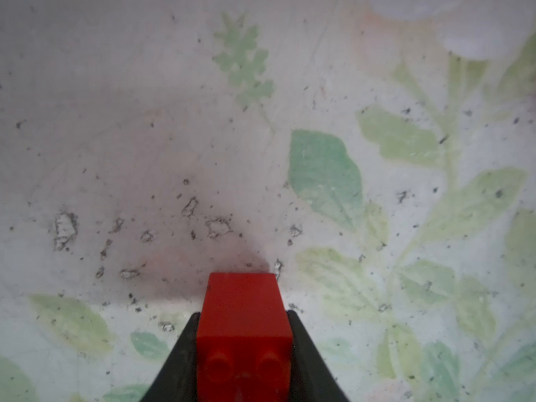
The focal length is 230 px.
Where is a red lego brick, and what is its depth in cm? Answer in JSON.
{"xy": [244, 337], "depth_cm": 7.0}
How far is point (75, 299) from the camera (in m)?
0.111
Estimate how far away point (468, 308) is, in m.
0.129
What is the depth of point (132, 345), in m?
0.118
